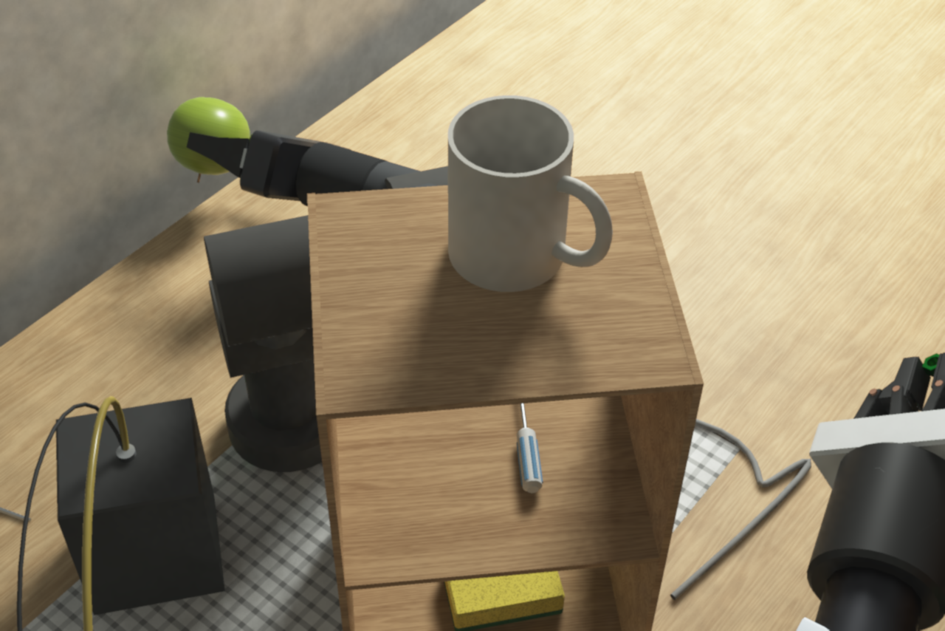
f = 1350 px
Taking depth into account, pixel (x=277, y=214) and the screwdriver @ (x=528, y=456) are 0.6 meters apart.
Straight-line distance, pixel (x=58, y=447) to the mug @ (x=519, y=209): 0.5 meters.
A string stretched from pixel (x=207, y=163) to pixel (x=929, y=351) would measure 0.7 meters.
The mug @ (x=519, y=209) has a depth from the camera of 0.8 meters.
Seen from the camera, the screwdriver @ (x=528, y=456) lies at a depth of 1.0 meters.
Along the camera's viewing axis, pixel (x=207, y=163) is 1.4 meters out.
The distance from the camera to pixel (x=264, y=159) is 1.3 meters.
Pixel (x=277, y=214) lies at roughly 1.4 meters from the camera.
